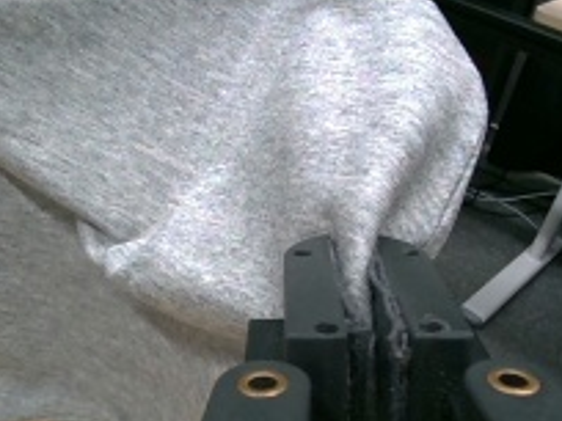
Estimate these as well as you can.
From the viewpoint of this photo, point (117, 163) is 0.172 meters away.
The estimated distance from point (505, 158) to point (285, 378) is 2.043 meters.
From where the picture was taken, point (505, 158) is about 1.963 meters away.
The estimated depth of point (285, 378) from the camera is 0.068 meters.
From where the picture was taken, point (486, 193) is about 1.870 meters away.
